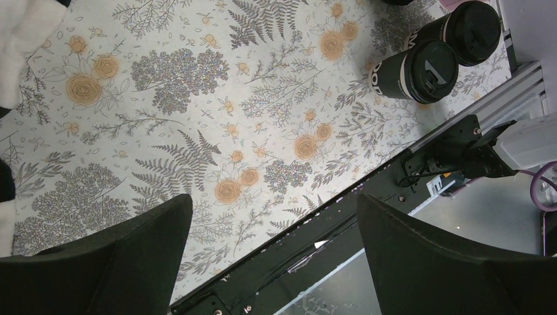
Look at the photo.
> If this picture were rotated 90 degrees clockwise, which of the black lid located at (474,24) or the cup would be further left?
The cup.
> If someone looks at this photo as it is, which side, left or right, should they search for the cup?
Right.
